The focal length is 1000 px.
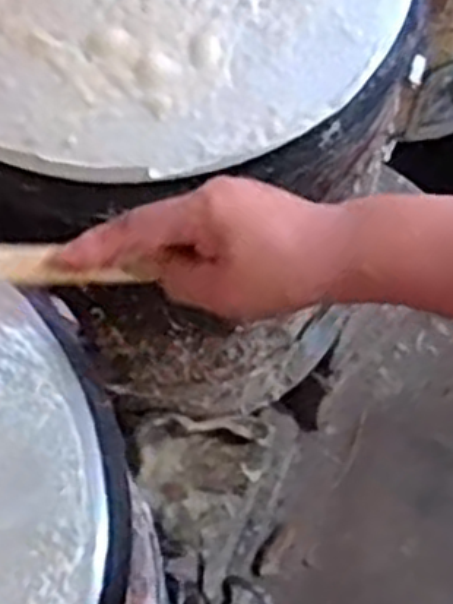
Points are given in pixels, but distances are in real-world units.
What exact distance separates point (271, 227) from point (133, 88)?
6.80 inches

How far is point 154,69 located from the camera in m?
0.623

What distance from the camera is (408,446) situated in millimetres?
1454

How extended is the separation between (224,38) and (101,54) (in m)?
0.079

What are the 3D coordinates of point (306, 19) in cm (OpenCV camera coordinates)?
(5.2, -18.4, 63.9)

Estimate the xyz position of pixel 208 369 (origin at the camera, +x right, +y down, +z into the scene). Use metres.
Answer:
(-0.016, 0.059, 0.903)

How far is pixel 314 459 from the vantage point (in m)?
1.439

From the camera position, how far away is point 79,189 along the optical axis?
1.996 feet

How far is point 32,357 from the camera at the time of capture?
553mm

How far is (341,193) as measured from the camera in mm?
756

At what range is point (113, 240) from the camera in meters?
0.504

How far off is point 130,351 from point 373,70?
1.115ft

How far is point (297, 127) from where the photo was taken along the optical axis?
0.613m

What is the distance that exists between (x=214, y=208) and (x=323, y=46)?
190 millimetres

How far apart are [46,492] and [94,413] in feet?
0.161

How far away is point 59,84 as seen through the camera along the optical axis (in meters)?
0.623

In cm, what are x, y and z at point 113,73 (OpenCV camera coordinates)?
(-7.1, -14.4, 62.3)

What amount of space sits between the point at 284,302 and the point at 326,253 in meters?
0.031
